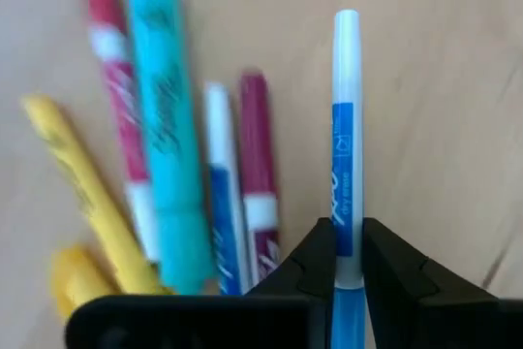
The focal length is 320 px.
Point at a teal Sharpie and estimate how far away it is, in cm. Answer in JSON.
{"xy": [155, 18], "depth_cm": 11.9}
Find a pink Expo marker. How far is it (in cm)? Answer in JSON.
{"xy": [107, 27], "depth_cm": 12.5}
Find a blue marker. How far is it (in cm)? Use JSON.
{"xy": [347, 124], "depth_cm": 10.3}
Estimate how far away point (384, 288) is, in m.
0.06
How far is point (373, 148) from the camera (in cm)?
13.3
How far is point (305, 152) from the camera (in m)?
0.13
